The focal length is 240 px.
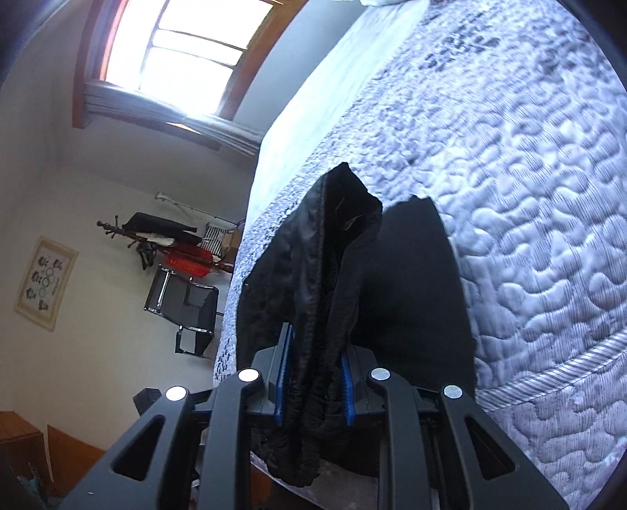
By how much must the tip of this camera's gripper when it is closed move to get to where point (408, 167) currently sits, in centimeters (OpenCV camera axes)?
(11.3, -15.7, 12.7)

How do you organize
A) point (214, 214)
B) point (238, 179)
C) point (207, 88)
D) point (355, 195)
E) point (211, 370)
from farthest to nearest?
point (214, 214) > point (238, 179) > point (211, 370) > point (207, 88) > point (355, 195)

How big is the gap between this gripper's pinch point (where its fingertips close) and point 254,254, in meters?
0.673

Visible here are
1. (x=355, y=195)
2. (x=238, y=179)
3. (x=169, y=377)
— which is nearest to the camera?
(x=355, y=195)

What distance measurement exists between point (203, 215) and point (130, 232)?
3.198ft

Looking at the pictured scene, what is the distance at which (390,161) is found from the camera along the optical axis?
0.291 metres

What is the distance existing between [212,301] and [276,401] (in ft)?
6.707

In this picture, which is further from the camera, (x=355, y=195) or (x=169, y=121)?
(x=169, y=121)

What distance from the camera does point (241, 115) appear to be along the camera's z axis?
175.2 centimetres

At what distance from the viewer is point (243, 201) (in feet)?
8.692

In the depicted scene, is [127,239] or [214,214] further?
[214,214]

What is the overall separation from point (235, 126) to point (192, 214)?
4.021 ft

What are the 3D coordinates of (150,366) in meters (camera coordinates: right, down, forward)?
(-1.554, 0.936, 1.765)

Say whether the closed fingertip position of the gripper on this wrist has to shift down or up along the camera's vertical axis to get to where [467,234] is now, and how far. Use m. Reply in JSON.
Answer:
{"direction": "up", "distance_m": 0.064}

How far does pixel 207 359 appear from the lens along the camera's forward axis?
2.069 m

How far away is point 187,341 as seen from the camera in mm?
1873

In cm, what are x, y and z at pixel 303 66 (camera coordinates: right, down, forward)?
(-8.1, -156.0, 138.0)

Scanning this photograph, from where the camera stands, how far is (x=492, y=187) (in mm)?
148

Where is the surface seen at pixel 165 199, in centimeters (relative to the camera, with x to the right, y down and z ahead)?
(-171.3, -78.3, 232.2)

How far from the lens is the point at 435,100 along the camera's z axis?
23.4 centimetres

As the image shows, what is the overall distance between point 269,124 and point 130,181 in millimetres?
1846

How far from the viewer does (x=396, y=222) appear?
0.178 meters

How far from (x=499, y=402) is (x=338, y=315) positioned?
0.140 meters

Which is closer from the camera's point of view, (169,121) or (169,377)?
(169,121)

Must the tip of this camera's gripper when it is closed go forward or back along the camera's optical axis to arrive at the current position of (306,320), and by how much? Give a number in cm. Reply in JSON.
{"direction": "back", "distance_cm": 2.5}

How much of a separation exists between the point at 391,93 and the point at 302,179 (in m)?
0.343

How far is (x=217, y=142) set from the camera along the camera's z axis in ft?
6.520
